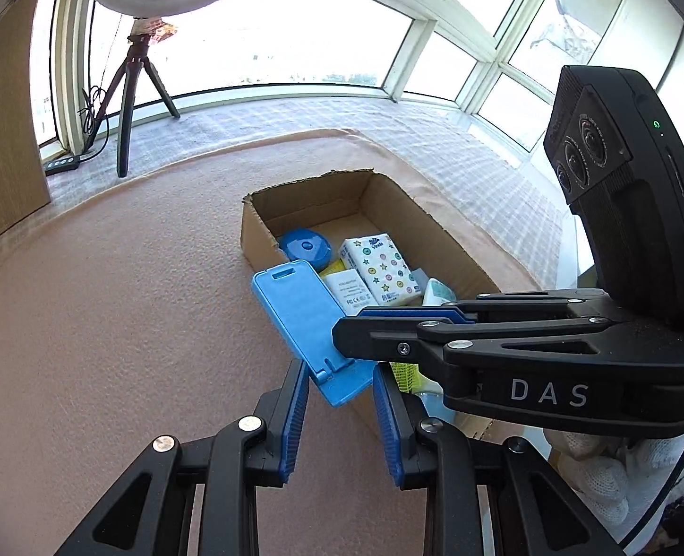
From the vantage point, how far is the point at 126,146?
0.897ft

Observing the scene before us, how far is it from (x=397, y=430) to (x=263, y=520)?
153 mm

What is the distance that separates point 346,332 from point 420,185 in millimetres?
412

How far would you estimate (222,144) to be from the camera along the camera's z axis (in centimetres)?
38.0

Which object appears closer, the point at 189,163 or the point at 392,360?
the point at 392,360

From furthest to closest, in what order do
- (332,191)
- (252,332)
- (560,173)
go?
(332,191), (252,332), (560,173)

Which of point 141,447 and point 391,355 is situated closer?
point 391,355

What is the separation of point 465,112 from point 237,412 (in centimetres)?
168.1

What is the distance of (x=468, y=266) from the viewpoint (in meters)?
0.28

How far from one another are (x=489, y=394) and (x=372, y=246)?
21.5 cm

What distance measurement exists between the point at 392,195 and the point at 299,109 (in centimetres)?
38.1

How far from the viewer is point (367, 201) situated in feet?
1.12

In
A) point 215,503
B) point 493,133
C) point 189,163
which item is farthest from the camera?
point 493,133

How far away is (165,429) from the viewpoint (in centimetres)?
15.7

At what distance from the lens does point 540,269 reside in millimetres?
474

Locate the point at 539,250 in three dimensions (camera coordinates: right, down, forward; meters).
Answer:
(0.432, -0.065, 0.529)

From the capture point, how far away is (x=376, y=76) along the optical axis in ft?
2.54

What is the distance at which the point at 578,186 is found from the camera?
0.290 ft

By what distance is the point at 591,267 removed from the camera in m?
0.57

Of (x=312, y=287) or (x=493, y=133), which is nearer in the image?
(x=312, y=287)

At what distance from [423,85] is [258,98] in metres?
0.81

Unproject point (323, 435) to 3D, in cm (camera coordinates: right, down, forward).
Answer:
(-1.4, 11.7, 19.3)

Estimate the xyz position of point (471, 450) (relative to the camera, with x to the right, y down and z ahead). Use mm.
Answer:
(37, 48, 66)
